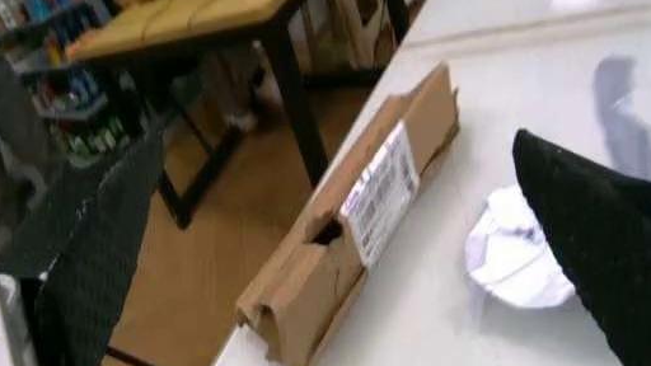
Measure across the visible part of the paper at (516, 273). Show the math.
Actual span ≈ 6.9 cm
Endpoints: (483, 212), (536, 309)
Span in pixels = √((536 − 483)² + (309 − 212)²) = 111 px
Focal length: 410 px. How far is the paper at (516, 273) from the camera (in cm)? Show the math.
Depth = focal length × actual span / span in pixels = 410 × 6.9 / 111 = 25.5 cm
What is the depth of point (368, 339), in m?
0.289
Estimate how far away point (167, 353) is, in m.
1.442
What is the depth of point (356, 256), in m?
0.297
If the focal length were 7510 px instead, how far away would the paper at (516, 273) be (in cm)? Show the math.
Depth = focal length × actual span / span in pixels = 7510 × 6.9 / 111 = 466.8 cm
